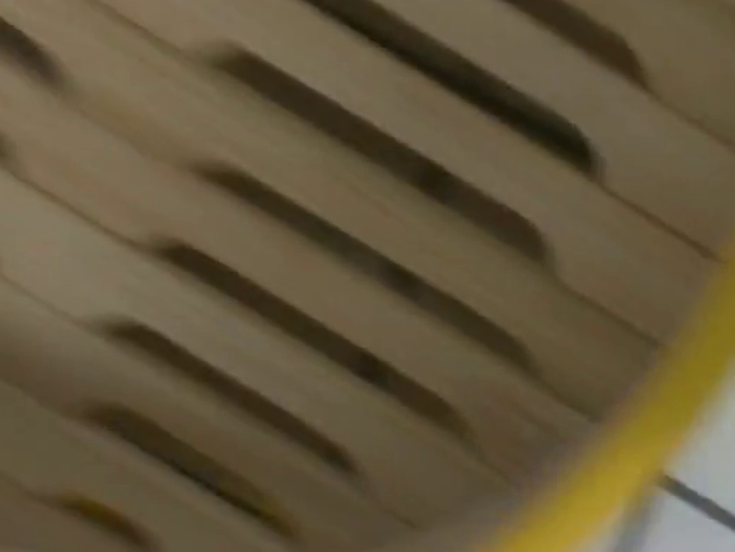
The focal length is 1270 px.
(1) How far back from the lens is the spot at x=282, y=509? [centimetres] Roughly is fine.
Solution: 20
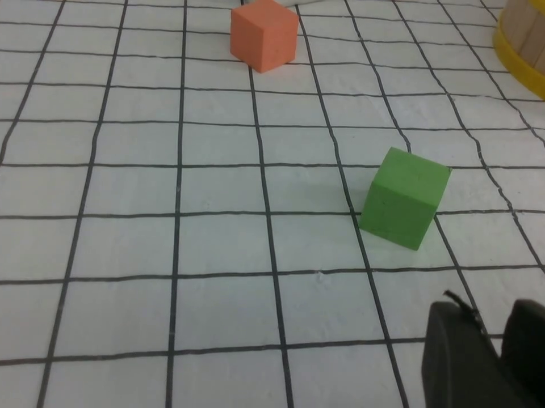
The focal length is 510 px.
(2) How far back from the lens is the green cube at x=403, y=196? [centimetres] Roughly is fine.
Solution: 25
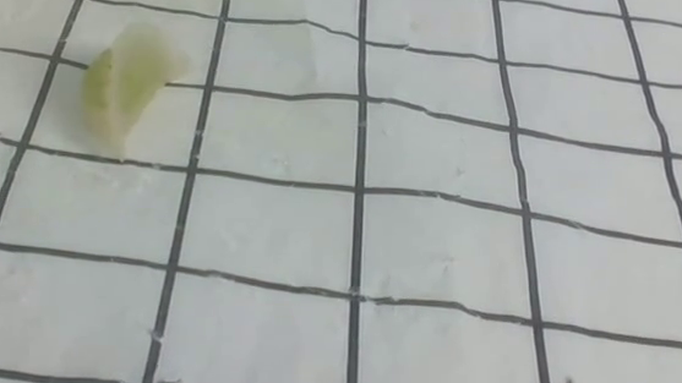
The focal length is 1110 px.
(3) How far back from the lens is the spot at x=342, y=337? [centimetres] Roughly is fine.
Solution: 27
